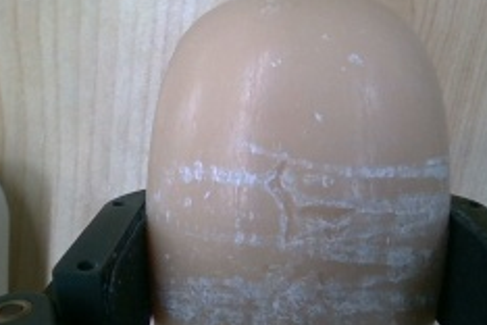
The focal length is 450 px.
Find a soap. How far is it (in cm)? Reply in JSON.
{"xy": [298, 217], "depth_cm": 6.9}
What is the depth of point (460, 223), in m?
0.08
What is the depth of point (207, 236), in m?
0.07
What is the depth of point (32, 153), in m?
0.15
